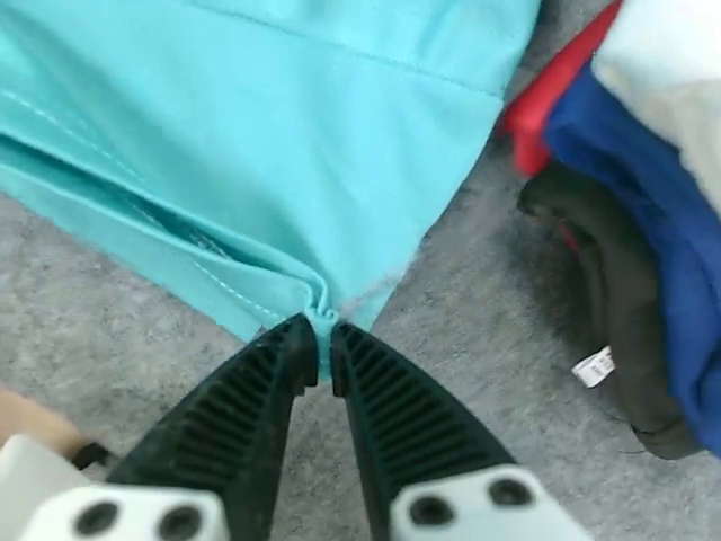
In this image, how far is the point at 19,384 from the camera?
173mm

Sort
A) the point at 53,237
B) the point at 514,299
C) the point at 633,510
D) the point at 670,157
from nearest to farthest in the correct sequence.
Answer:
the point at 670,157
the point at 53,237
the point at 514,299
the point at 633,510

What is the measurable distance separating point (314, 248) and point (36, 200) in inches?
3.27

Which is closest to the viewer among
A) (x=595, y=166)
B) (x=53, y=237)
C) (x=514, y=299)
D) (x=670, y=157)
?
(x=670, y=157)

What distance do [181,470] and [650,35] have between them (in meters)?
0.118

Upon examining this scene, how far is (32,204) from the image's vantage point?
15.3 centimetres

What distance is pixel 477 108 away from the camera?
0.523 ft

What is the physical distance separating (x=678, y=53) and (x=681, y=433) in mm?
148

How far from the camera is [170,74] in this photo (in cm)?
14.7

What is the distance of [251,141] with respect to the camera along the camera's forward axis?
15.6cm

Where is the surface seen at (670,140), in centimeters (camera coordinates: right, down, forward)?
(6.8, -2.6, 11.0)

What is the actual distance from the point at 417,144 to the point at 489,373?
0.321ft

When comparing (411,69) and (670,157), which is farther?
(411,69)

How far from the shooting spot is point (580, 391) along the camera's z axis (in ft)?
0.702

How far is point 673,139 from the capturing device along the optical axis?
0.355ft

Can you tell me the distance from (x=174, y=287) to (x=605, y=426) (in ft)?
0.620

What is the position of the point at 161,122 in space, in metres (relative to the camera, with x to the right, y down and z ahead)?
(-0.056, -0.041, 0.151)

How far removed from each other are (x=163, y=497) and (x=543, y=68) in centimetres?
15.8

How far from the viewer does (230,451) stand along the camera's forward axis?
0.289 ft

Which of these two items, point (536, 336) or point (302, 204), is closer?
point (302, 204)

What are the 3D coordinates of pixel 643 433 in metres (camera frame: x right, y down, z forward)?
(0.111, 0.065, 0.196)

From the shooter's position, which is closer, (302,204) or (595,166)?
(595,166)

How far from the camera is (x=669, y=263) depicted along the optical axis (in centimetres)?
14.2
